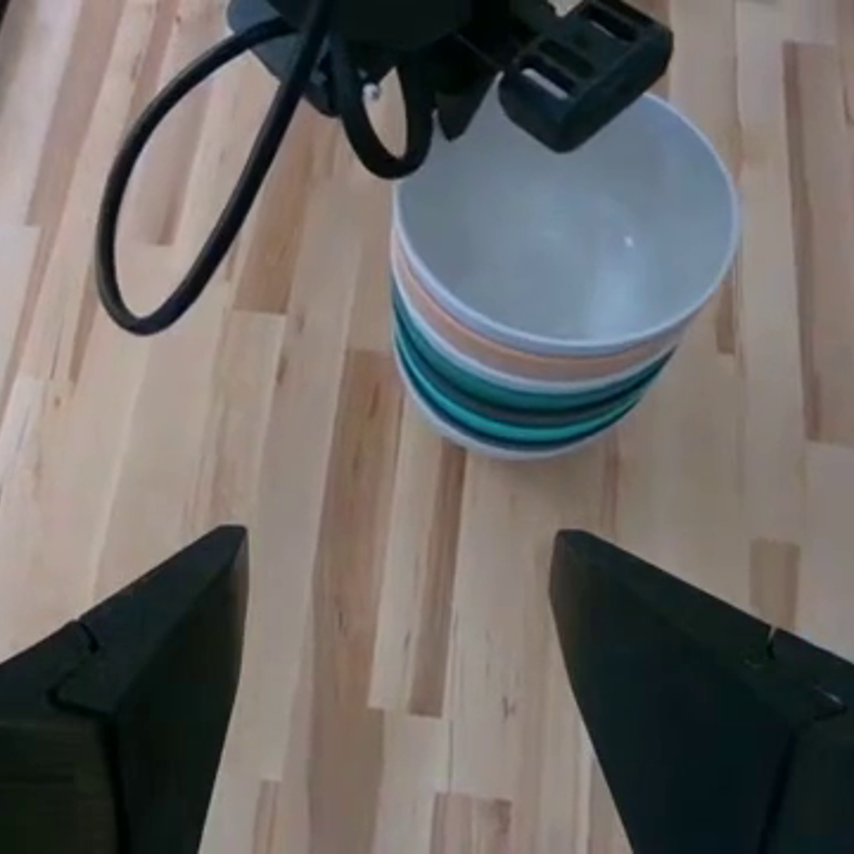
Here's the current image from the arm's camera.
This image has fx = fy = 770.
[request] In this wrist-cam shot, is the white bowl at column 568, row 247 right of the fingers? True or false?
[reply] True.
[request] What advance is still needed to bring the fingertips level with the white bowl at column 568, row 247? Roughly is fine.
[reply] 29 cm.
